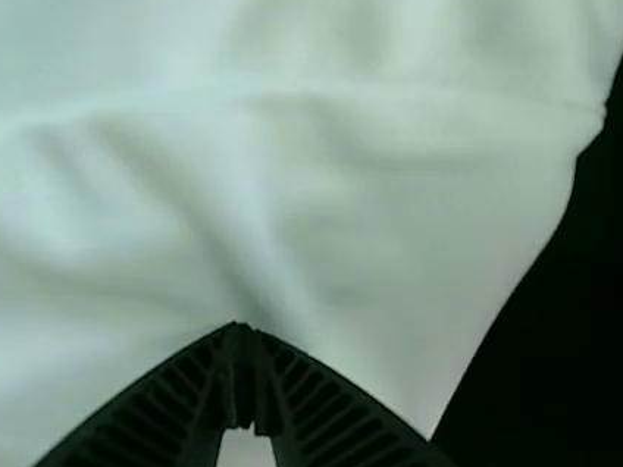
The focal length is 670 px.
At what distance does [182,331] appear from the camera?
0.147 metres

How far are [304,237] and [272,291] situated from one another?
1.4 cm

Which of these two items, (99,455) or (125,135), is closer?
(99,455)

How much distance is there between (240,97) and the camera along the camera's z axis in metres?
0.137

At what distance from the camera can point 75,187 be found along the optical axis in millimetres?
135

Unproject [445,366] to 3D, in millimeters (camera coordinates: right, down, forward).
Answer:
(32, 31, 159)

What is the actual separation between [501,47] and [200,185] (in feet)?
0.230

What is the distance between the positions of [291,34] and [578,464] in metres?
0.116

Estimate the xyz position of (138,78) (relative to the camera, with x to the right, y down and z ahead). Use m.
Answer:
(-0.035, -0.031, 0.134)

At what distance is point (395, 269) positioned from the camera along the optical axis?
152mm

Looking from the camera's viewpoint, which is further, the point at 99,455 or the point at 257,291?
the point at 257,291

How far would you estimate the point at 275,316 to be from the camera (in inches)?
5.86

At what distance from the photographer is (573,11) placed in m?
0.142

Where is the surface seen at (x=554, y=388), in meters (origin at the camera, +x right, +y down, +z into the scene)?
(0.053, 0.034, 0.151)

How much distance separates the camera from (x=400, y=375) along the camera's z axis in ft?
0.520

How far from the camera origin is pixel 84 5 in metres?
0.123

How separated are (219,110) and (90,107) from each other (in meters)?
0.026

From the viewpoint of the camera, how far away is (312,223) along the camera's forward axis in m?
0.145

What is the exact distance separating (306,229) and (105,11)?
0.060 m
